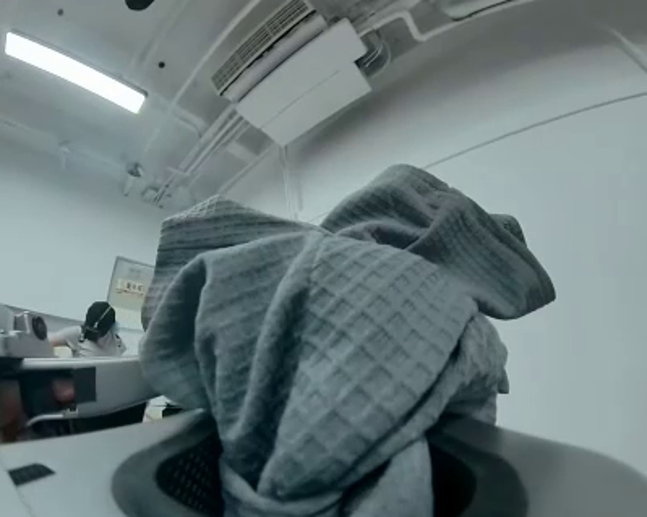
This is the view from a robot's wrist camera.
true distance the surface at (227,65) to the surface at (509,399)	2.53 m
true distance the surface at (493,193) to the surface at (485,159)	0.22 m
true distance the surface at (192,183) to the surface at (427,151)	2.53 m
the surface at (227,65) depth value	1.45 m
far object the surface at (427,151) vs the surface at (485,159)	the surface at (427,151)
